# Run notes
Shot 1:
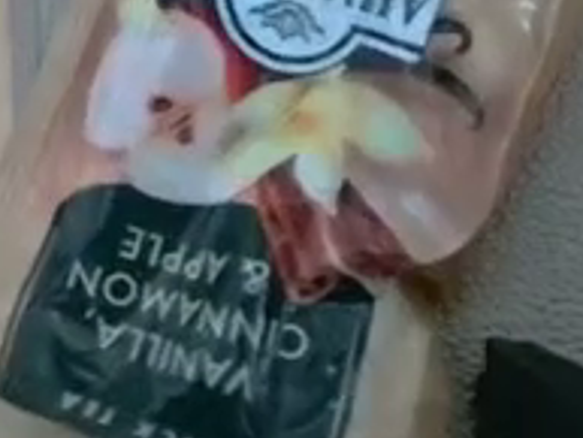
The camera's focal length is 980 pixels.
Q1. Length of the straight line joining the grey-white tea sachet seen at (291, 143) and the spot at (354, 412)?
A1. 2.7cm

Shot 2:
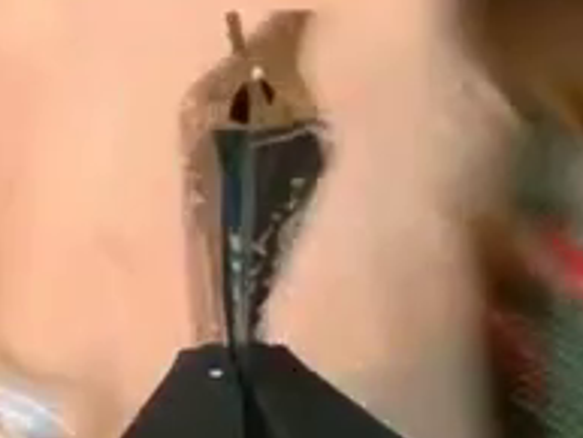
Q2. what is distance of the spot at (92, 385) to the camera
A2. 35.0cm

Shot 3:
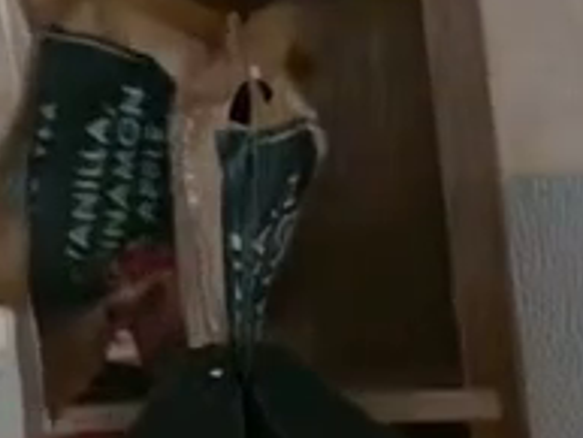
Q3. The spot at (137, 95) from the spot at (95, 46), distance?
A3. 0.9cm

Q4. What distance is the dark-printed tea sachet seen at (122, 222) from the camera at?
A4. 14.0cm

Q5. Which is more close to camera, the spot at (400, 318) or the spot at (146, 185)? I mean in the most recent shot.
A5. the spot at (146, 185)

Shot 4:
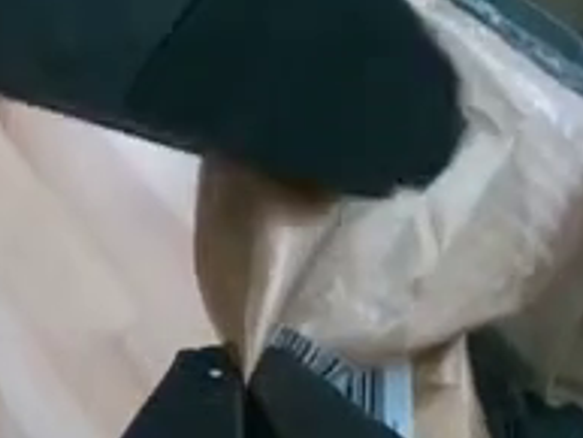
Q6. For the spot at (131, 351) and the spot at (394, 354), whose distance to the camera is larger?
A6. the spot at (131, 351)

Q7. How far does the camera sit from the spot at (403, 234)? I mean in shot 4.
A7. 11.7cm

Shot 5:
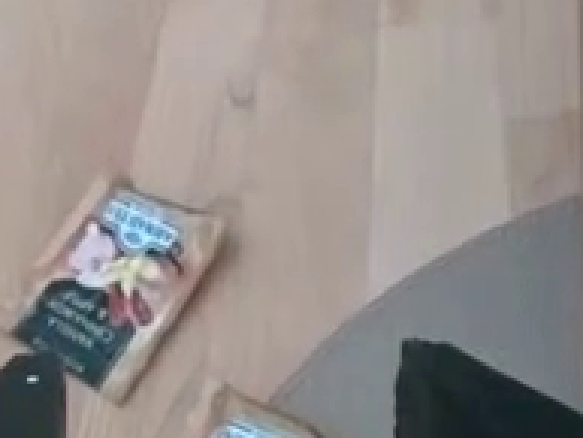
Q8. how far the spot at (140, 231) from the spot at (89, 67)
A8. 10.3cm

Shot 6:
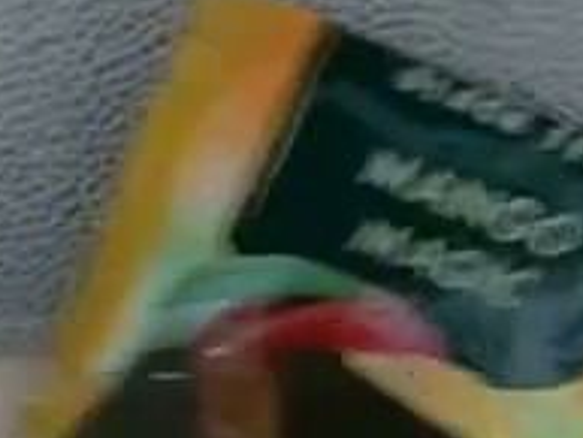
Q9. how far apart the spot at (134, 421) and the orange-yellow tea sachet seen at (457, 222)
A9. 3.4cm

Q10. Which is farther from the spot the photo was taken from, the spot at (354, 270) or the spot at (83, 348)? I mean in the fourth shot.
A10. the spot at (83, 348)

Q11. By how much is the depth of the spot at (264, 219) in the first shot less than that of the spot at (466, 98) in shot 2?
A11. 27.1cm

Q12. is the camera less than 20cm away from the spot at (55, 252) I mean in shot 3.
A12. yes

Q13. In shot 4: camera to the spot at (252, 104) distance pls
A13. 9.4cm

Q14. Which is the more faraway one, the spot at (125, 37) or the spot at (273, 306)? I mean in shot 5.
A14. the spot at (125, 37)

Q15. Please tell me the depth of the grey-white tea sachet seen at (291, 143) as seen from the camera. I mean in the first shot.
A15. 9.9cm

